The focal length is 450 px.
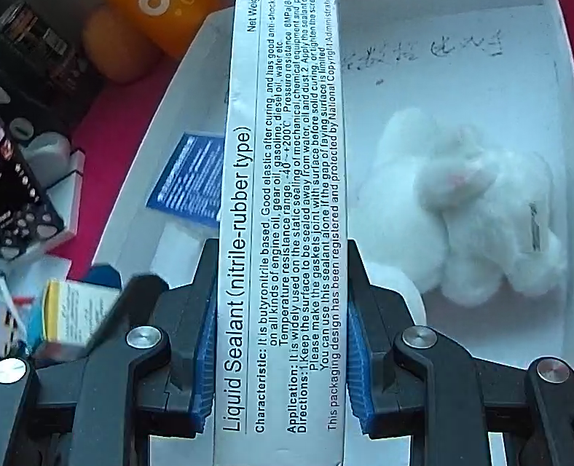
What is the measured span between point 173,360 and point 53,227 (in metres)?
0.308

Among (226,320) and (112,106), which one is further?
(112,106)

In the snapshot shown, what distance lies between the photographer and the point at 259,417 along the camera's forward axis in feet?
0.298

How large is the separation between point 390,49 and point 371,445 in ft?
0.748

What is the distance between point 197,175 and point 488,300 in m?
0.151

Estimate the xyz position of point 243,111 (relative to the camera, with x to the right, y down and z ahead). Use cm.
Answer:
(-1.0, -2.9, 10.3)

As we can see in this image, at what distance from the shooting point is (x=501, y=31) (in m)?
0.226

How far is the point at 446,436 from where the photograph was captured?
0.209 feet

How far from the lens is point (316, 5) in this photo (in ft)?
0.355

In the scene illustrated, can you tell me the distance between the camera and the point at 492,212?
143 mm

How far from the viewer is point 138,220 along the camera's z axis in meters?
0.282

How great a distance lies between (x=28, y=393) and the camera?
6.7 centimetres

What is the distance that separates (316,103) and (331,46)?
1.7cm

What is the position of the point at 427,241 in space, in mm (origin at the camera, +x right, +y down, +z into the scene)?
(51, 4, 158)

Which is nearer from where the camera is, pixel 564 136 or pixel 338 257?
pixel 338 257

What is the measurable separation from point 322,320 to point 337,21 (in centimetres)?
7.5

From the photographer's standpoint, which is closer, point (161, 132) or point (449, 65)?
point (449, 65)

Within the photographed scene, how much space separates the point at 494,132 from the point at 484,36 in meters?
0.070

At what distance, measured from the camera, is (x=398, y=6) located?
0.260 metres

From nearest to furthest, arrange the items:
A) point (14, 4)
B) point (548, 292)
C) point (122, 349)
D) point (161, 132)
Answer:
point (122, 349)
point (548, 292)
point (161, 132)
point (14, 4)

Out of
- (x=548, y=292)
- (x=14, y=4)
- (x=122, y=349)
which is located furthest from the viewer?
(x=14, y=4)

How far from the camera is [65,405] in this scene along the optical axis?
0.072 m

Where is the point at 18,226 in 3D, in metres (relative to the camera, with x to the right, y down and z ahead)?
(-0.233, 0.003, 0.343)
